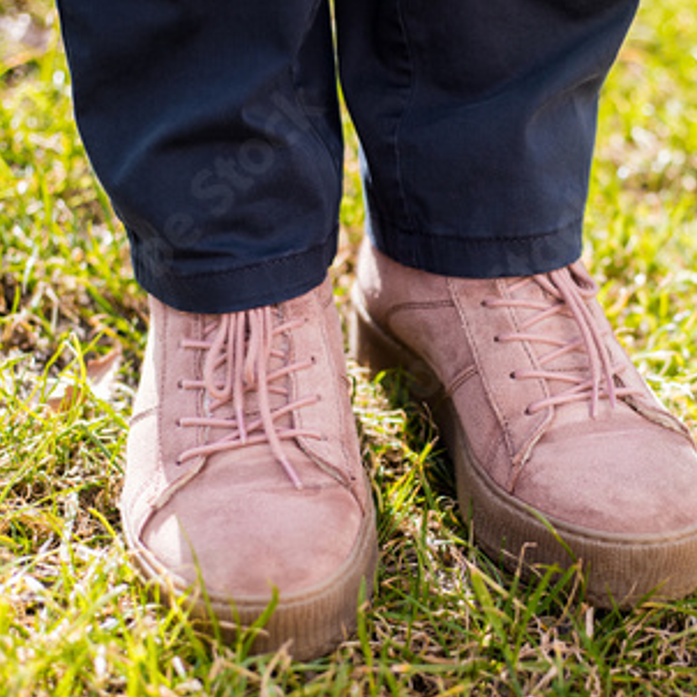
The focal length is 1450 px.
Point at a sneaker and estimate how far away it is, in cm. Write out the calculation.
Location: (250, 471)
Edge pixels: (227, 315), (296, 656)
Size in pixels = √((296 − 227)² + (656 − 315)²) = 348 px
Actual size ≈ 14.2 cm
Distance from the camera = focal length × actual size ÷ size in pixels = 1450 × 14.2 ÷ 348 = 59.2 cm
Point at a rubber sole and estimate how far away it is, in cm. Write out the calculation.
Location: (525, 522)
Edge pixels: (349, 328), (677, 596)
Size in pixels = √((677 − 349)² + (596 − 328)²) = 424 px
Actual size ≈ 17.6 cm
Distance from the camera = focal length × actual size ÷ size in pixels = 1450 × 17.6 ÷ 424 = 60.2 cm
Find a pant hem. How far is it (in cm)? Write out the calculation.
Location: (478, 250)
Edge pixels: (372, 243), (580, 255)
Size in pixels = √((580 − 372)² + (255 − 243)²) = 208 px
Actual size ≈ 9.3 cm
Distance from the camera = focal length × actual size ÷ size in pixels = 1450 × 9.3 ÷ 208 = 64.8 cm
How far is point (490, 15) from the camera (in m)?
0.608
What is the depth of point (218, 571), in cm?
55.7
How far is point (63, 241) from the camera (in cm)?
77.1
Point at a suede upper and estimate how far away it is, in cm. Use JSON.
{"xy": [545, 398], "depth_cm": 63.2}
